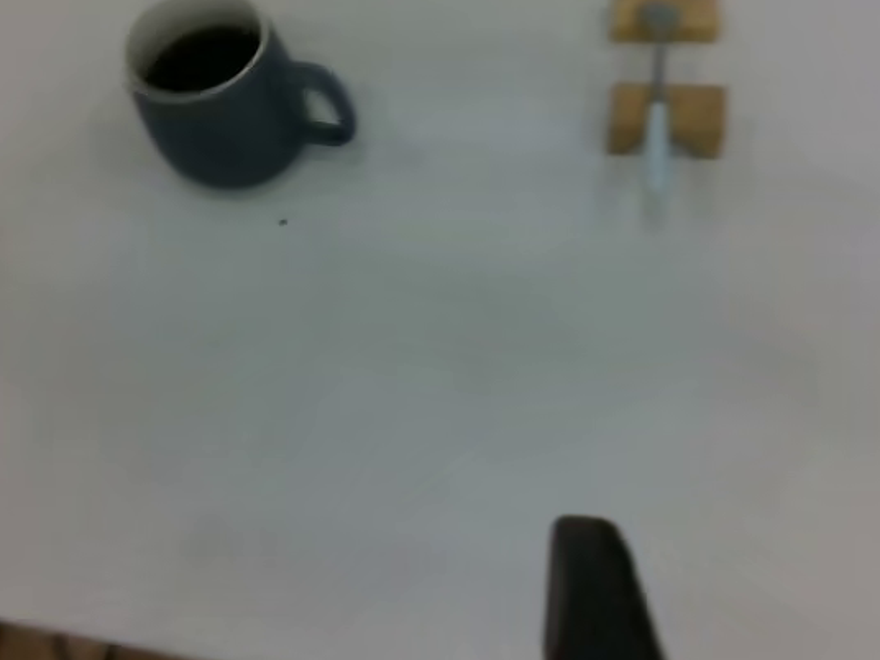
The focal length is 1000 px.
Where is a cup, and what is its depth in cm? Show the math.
Position in the image: (217, 89)
Edges: (147, 125), (288, 55)
Span in pixels = sqrt((288 - 147)^2 + (125 - 55)^2) = 157 px
Real span: about 8.6 cm
Depth = focal length * real span / span in pixels = 1000 * 8.6 / 157 = 54.8 cm
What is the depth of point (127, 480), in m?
0.511
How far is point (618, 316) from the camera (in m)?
0.513
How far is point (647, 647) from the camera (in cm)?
9.4
